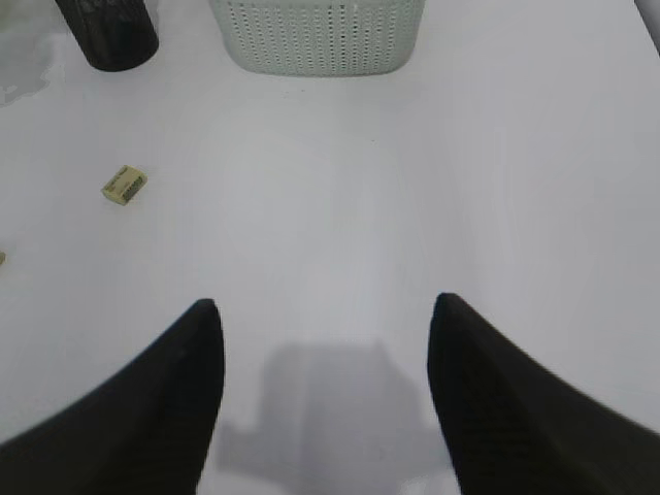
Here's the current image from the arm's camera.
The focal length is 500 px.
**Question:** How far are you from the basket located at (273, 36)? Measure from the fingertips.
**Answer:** approx. 0.40 m

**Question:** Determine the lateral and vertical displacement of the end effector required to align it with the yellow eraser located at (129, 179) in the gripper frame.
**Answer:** 0.16 m to the left, then 0.06 m down

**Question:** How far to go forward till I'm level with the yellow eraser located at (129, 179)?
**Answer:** approx. 0.31 m

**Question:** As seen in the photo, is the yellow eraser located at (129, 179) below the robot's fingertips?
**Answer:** no

